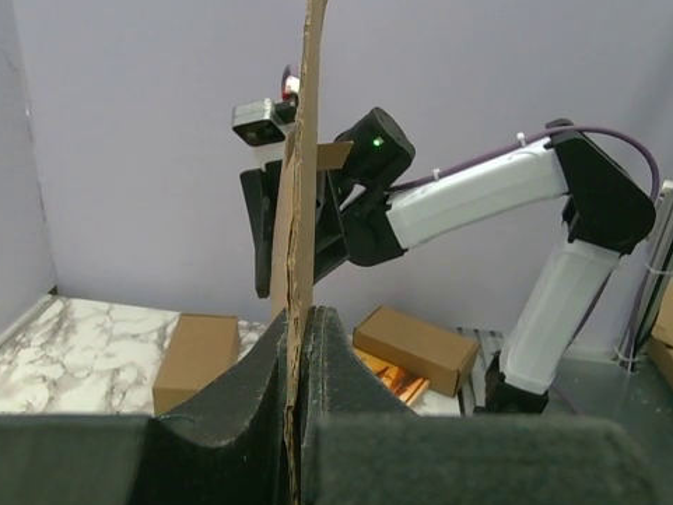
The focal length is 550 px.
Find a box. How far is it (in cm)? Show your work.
Pixel: (426, 349)
Edge pixels: (364, 320), (469, 372)
Apparent size = √((469 - 364)² + (372 - 320)²) = 117 px
Real size ≈ 18.5 cm
Distance from the camera = focal length · real size / apparent size = 550 · 18.5 / 117 = 87.0 cm
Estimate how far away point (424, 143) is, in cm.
84.9
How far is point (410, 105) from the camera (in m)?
0.826
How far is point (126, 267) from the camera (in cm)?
100.7
